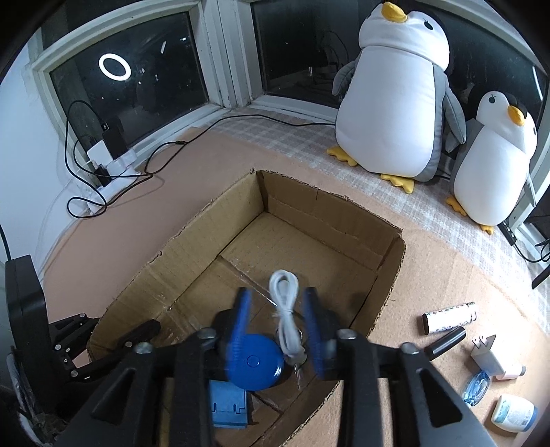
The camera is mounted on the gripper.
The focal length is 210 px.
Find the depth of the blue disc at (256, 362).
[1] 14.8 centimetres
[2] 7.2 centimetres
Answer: [1] 14.8 centimetres
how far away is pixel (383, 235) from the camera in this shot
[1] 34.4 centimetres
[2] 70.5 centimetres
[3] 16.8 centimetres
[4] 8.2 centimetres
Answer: [3] 16.8 centimetres
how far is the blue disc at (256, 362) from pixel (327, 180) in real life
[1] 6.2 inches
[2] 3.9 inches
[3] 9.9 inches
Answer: [3] 9.9 inches
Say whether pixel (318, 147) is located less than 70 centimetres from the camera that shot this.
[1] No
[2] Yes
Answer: [2] Yes
